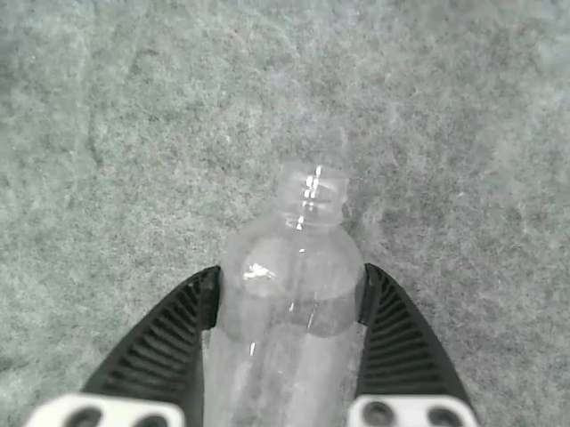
What's the distance to the point at [97, 288] from the camera position?
(1) 10.3 inches
(2) 6.1 inches
2

distance camera the point at [542, 61]
(1) 6.3 inches
(2) 1.6 inches
(3) 4.0 inches
(4) 2.6 inches
1

how far away is the point at [341, 250] from the camera in this shot
(1) 5.4 inches
(2) 8.0 inches
(3) 12.0 inches
1

Estimate, in the real 3D scene, the distance from the point at [45, 324] to the point at [97, 288].
0.9 inches

the depth at the point at [392, 19]?
(1) 6.2 inches
(2) 3.1 inches
1

Find the depth of the point at [246, 345].
(1) 5.4 inches
(2) 2.6 inches
(3) 1.2 inches
(4) 11.3 inches
1

